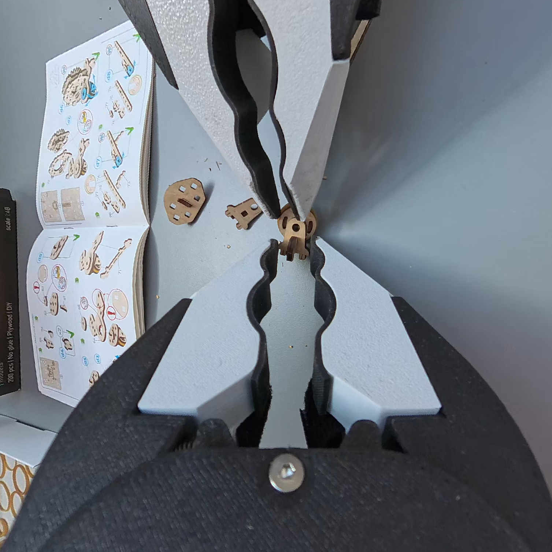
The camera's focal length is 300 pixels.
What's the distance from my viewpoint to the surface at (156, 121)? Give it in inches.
approx. 8.4 inches

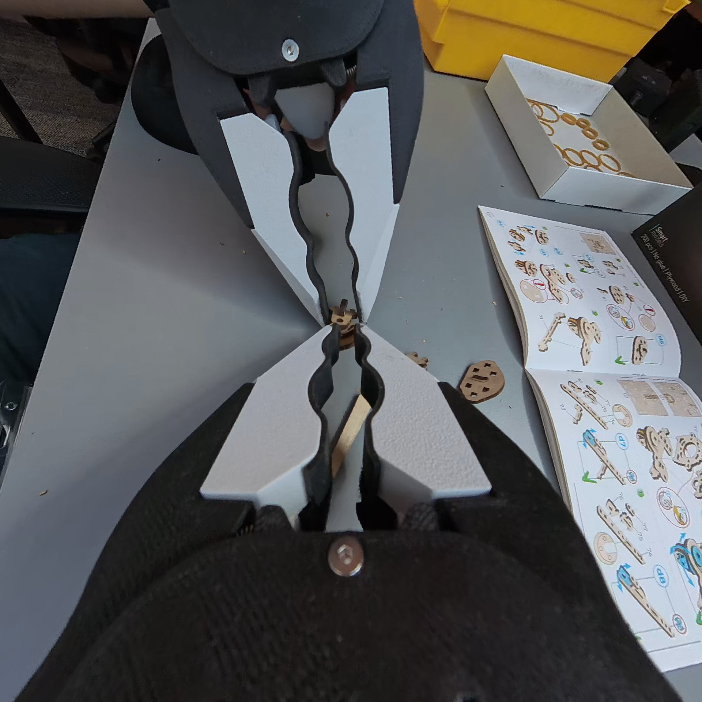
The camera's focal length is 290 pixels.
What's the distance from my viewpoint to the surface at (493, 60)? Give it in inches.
approx. 13.6 inches

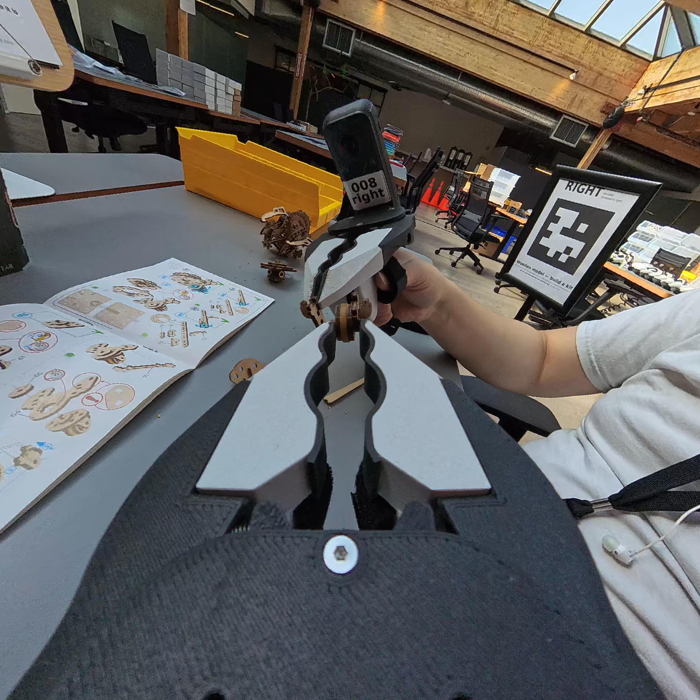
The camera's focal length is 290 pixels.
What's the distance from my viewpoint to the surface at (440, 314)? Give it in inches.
approx. 13.7 inches

